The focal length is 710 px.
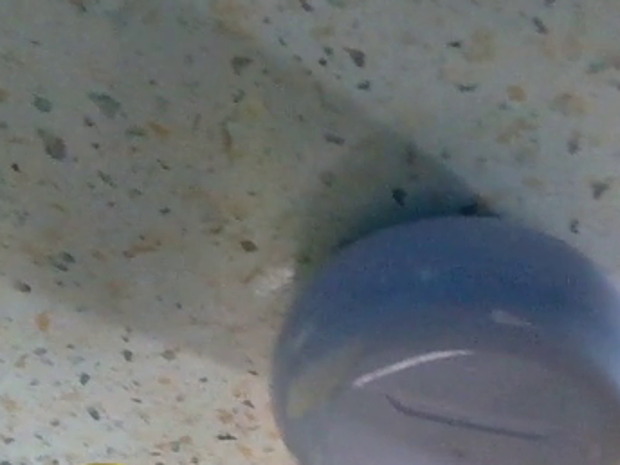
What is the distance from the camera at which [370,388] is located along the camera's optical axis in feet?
0.274

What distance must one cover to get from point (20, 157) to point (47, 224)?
1.0 cm

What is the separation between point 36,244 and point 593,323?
0.246 ft

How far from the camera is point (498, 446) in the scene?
0.086 metres

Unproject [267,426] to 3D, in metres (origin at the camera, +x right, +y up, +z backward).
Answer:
(-0.007, -0.032, -0.118)

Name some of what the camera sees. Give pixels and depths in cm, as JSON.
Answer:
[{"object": "lavender puck", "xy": [465, 373], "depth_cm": 8.0}]

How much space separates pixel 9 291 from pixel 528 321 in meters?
0.075

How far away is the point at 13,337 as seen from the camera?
4.46 inches

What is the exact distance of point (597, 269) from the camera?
0.089 meters

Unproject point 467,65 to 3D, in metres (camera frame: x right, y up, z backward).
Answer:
(0.018, 0.019, -0.079)

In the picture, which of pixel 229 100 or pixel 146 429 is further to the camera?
pixel 146 429

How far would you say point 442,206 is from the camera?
9.0 centimetres

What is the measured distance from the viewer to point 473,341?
0.078 m

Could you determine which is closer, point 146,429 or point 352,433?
point 352,433

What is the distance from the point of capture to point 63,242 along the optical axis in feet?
0.332

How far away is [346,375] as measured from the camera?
0.084 m
